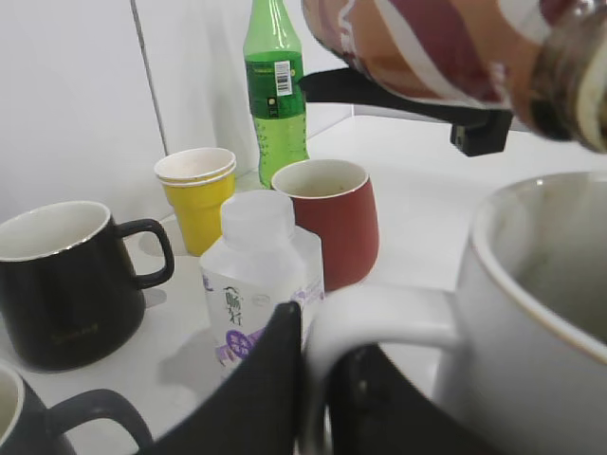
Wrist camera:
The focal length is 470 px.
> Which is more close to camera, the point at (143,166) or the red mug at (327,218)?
the red mug at (327,218)
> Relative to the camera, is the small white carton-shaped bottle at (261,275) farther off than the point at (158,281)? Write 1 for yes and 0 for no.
0
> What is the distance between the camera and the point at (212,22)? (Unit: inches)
20.3 inches
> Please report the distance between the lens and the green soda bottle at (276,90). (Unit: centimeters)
47.4 centimeters
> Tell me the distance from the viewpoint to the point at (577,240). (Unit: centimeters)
11.3 centimeters
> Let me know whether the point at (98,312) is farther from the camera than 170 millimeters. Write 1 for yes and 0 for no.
1
